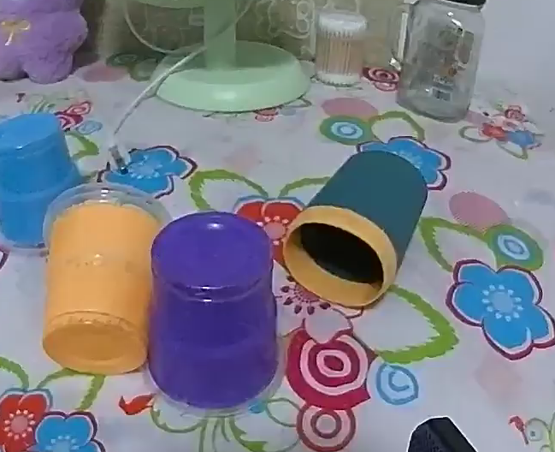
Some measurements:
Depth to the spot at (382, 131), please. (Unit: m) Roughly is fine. 0.50 m
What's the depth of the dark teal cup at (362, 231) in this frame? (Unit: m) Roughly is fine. 0.29 m
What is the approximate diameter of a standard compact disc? About 12 centimetres
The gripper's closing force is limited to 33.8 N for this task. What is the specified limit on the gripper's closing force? The gripper's closing force is limited to 33.8 N.
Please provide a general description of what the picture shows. The picture shows several colourful cups on a floral-patterned tablecloth, with a pale green stand, a container of cotton swabs and a glass jar behind them.
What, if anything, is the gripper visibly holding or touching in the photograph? Nothing visible
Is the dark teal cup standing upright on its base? No, the dark teal cup is lying on its side.
